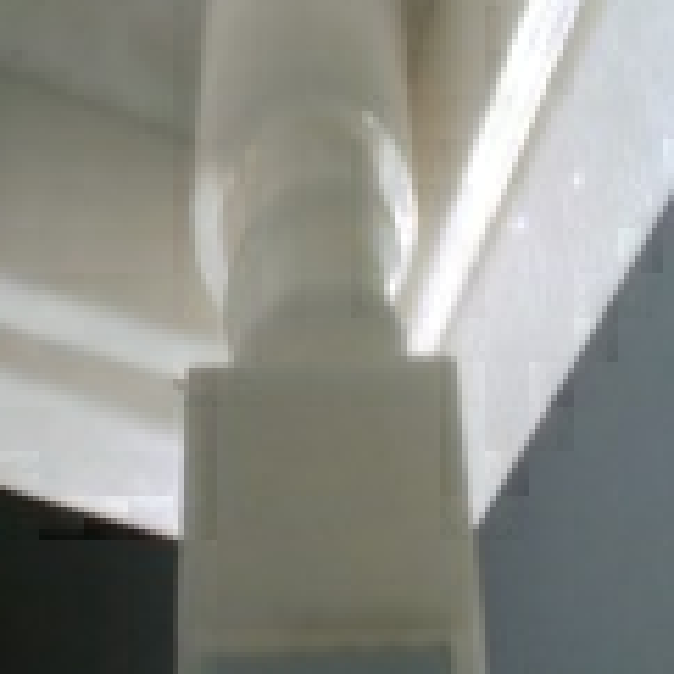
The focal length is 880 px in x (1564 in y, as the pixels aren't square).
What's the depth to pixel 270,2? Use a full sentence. Pixel 270,2 has a depth from the camera of 4.7 inches.
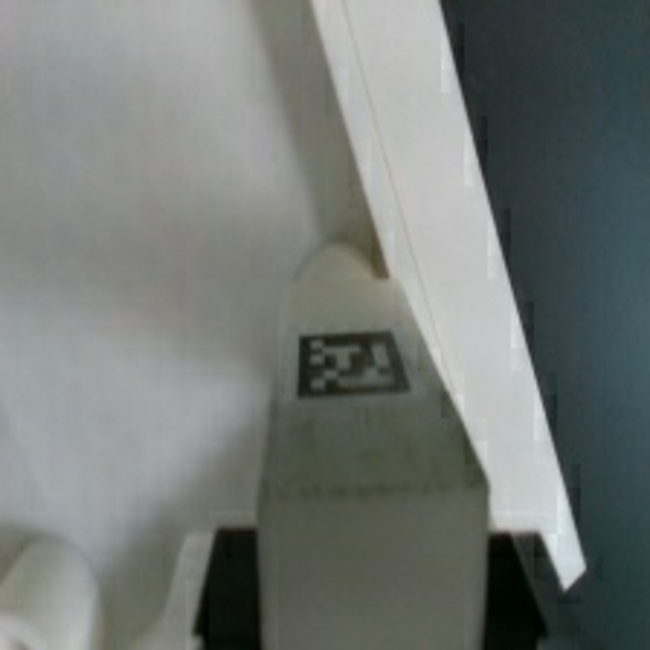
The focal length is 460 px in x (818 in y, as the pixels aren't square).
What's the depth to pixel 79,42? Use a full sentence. Pixel 79,42 has a depth from the camera of 5.3 inches.
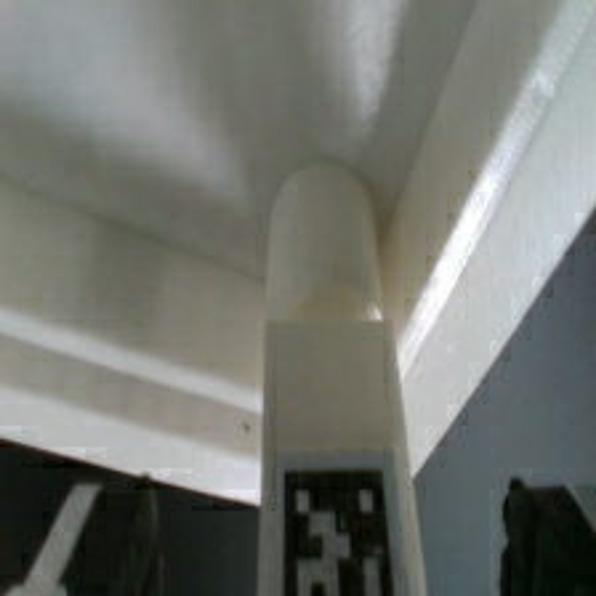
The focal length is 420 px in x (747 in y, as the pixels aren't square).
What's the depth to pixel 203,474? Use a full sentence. Pixel 203,474 has a depth from the camera of 5.4 inches.
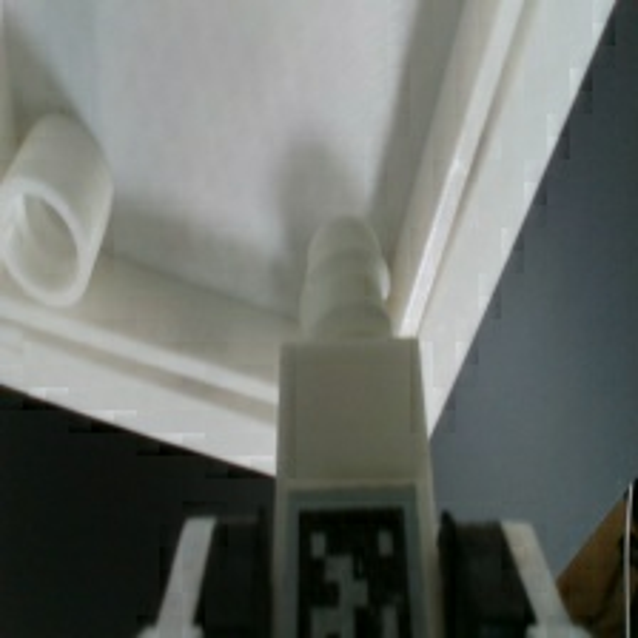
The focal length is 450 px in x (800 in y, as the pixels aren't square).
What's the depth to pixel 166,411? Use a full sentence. Pixel 166,411 has a depth from the camera of 7.1 inches.
